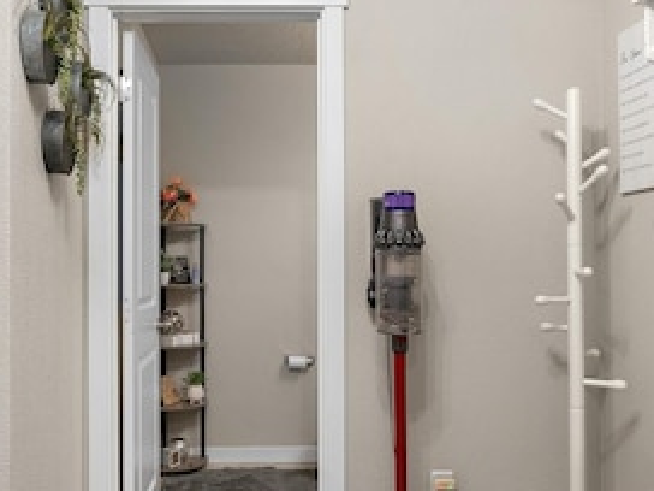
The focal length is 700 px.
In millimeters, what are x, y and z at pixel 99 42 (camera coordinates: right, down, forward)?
(-794, -700, 2387)

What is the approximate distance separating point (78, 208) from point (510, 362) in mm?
1570

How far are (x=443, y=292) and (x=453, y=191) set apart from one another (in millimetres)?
354

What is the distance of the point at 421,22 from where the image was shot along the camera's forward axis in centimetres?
252

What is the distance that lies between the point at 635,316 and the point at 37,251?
1839mm

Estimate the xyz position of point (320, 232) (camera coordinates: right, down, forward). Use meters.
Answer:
(-0.03, -0.04, 2.48)

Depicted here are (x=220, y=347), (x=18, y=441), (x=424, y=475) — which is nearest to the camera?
(x=18, y=441)

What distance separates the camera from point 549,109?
2.32 metres

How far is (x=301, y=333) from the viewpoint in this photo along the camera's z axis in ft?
14.8

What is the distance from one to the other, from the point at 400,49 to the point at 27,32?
1309mm

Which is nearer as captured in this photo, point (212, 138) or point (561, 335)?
point (561, 335)

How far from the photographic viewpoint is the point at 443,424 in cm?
248

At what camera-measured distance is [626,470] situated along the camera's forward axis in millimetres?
2365

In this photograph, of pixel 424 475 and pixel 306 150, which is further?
pixel 306 150

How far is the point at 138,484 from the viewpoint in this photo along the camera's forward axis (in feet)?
8.23

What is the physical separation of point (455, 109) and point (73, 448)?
1.73 m

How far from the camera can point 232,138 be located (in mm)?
4526

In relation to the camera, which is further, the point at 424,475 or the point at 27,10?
the point at 424,475

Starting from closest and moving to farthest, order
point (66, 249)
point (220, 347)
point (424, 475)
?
point (66, 249)
point (424, 475)
point (220, 347)

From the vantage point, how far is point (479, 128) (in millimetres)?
2532

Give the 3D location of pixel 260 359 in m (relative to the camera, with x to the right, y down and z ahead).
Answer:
(-0.44, 0.74, 4.45)

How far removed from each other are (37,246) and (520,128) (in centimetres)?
167

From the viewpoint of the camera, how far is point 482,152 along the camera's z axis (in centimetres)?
253
